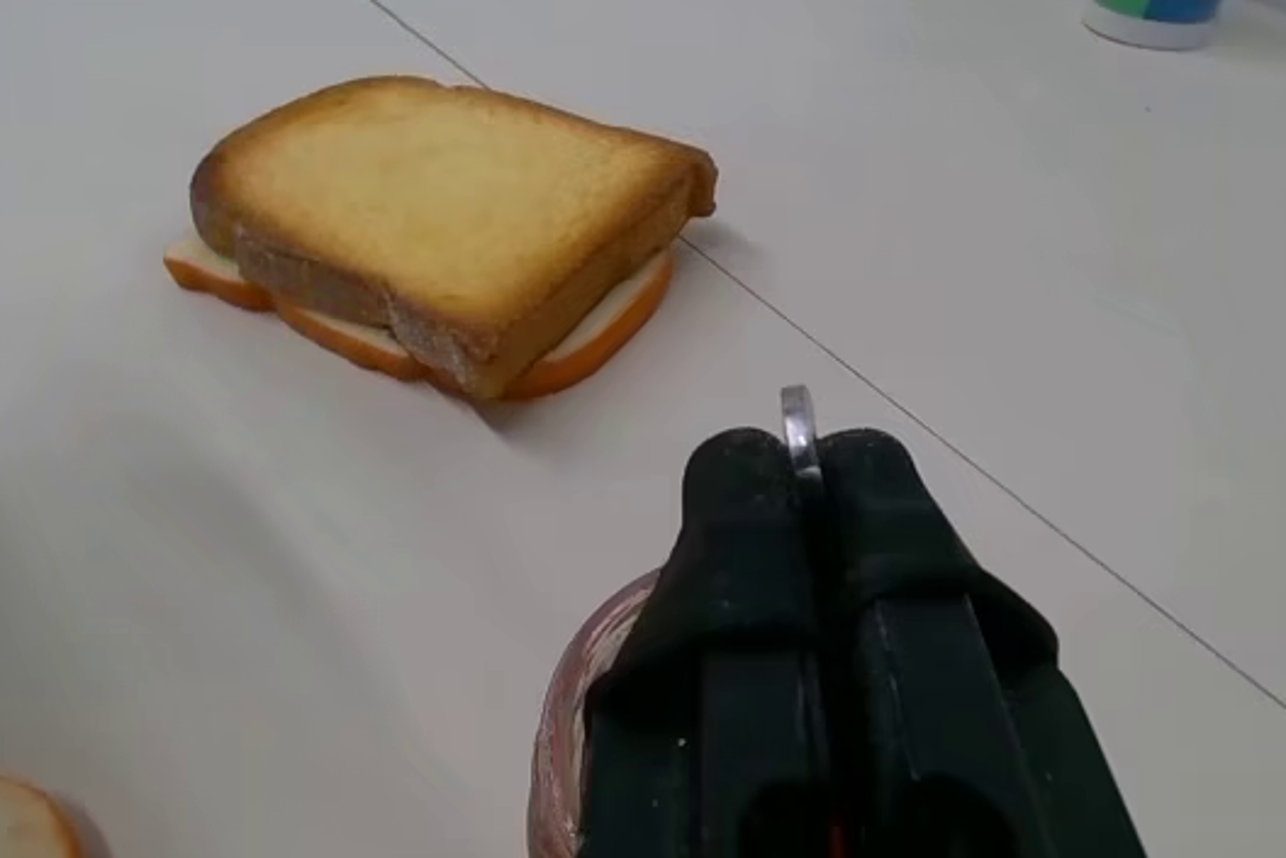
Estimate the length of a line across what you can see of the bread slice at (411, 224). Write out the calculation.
Real span ≈ 12.6 cm
Opposite edges: (201, 165), (619, 282)
Apparent span = √((619 − 201)² + (282 − 165)²) = 434 px
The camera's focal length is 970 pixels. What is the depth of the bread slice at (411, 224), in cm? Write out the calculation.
Distance from the camera = focal length × real span / apparent span = 970 × 12.6 / 434 = 28.2 cm
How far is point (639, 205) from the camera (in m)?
0.272
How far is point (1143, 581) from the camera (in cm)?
22.6
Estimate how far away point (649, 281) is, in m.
0.279
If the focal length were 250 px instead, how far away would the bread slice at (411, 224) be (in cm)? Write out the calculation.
Distance from the camera = focal length × real span / apparent span = 250 × 12.6 / 434 = 7.3 cm
